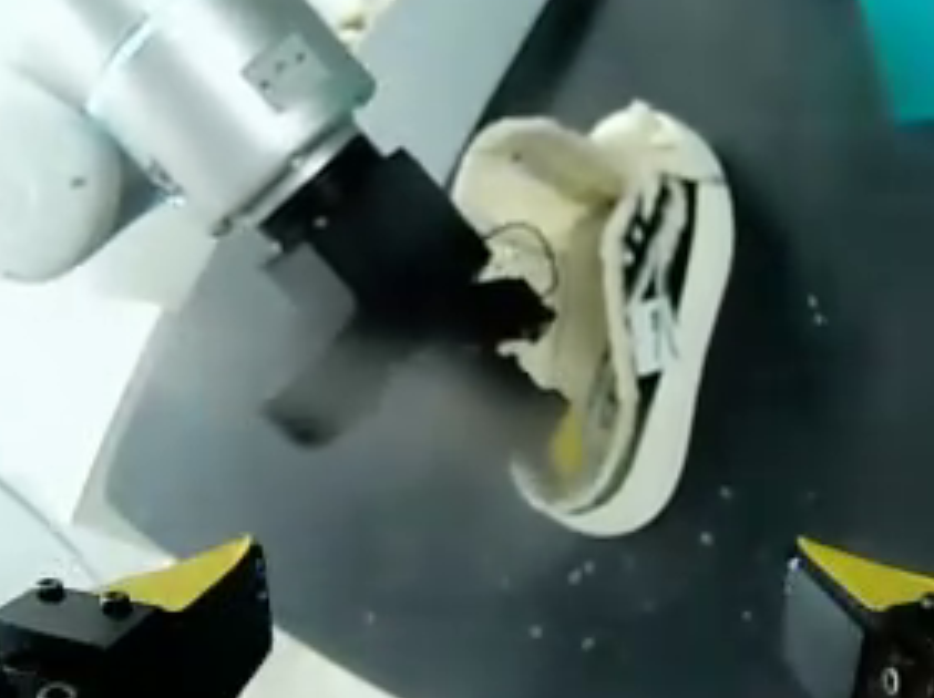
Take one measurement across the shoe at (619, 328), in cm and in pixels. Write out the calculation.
True span ≈ 19.5 cm
Edge pixels: (580, 131), (657, 519)
Span in the image = √((657 − 580)² + (519 − 131)²) = 396 px
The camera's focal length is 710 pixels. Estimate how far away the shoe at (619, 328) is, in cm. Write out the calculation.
Depth = focal length × true span ÷ span in the image = 710 × 19.5 ÷ 396 = 35.0 cm
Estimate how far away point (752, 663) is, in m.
0.277
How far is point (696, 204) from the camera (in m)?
0.379
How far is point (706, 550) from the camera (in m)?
0.319
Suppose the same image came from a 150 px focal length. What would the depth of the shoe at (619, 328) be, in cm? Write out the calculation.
Depth = focal length × true span ÷ span in the image = 150 × 19.5 ÷ 396 = 7.4 cm
